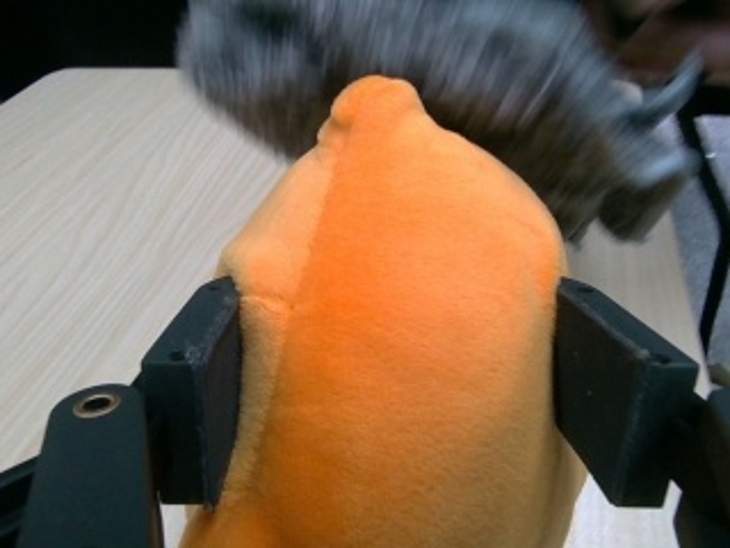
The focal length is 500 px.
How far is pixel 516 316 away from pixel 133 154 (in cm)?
39.2

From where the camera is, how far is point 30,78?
113.3 centimetres

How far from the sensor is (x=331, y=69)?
11.8 centimetres

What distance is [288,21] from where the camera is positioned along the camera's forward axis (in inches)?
4.63

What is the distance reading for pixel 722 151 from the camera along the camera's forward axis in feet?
4.45

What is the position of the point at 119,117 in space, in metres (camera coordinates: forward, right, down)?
(0.439, -0.223, -0.142)

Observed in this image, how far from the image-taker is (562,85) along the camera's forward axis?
0.376ft

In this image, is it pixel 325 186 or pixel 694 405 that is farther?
pixel 325 186

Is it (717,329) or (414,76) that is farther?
(717,329)

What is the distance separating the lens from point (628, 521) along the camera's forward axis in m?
0.18

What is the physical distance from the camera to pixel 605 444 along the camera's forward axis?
0.231ft

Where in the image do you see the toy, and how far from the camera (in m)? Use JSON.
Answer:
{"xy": [402, 332], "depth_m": 0.075}

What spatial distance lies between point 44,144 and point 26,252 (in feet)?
0.50

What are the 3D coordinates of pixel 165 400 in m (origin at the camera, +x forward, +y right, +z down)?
(0.062, -0.025, 0.016)

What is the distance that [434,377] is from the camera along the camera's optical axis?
0.07m

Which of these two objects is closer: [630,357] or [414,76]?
[630,357]

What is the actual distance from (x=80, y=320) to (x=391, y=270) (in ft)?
0.83

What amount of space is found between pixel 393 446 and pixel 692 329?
222 mm
